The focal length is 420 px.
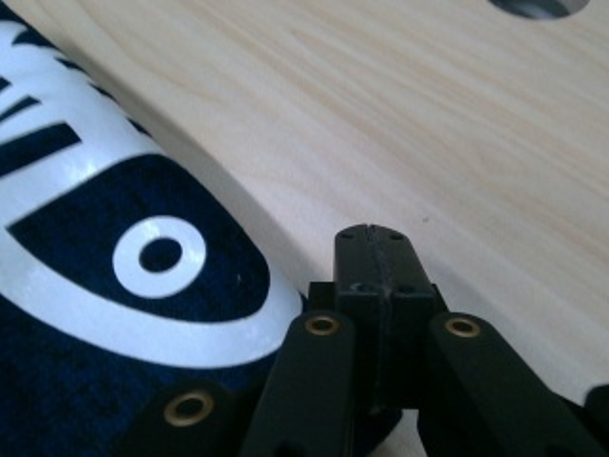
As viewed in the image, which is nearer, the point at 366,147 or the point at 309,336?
the point at 309,336

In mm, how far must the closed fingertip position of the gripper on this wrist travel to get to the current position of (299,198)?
41

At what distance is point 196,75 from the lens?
0.569 ft

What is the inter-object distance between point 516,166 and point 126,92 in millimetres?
155

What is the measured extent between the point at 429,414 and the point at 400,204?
0.082m

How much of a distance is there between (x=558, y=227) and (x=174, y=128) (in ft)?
0.469

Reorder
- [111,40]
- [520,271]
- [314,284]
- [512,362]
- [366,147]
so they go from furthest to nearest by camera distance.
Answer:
[111,40] → [366,147] → [520,271] → [314,284] → [512,362]

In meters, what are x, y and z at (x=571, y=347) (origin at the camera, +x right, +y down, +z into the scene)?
(0.078, 0.035, 0.116)

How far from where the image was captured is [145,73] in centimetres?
17.6

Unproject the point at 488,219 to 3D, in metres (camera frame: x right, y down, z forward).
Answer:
(0.062, -0.003, 0.136)

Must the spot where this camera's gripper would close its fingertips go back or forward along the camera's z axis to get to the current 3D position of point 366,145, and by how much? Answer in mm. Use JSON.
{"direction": "forward", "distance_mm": 40}

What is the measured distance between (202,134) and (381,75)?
0.245 feet

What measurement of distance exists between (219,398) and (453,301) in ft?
0.292

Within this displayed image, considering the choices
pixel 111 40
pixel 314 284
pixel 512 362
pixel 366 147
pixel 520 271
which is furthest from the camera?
pixel 111 40

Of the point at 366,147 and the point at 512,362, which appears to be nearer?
the point at 512,362

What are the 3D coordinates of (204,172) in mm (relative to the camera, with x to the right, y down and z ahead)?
(-36, -21, 153)

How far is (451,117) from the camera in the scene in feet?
0.506

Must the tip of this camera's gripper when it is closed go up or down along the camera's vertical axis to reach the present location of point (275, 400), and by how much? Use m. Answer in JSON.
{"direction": "down", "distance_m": 0.016}

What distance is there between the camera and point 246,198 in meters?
0.147

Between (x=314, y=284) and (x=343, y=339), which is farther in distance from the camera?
(x=314, y=284)

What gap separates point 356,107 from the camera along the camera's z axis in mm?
160

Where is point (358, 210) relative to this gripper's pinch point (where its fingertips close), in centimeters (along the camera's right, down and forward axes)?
(0.4, -1.3, 3.0)

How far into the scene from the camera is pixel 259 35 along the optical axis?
0.181 m

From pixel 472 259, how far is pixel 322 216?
5.1 cm

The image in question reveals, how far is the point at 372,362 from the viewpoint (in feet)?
0.250

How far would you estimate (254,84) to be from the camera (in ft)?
0.555

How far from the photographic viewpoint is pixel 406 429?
0.090 metres
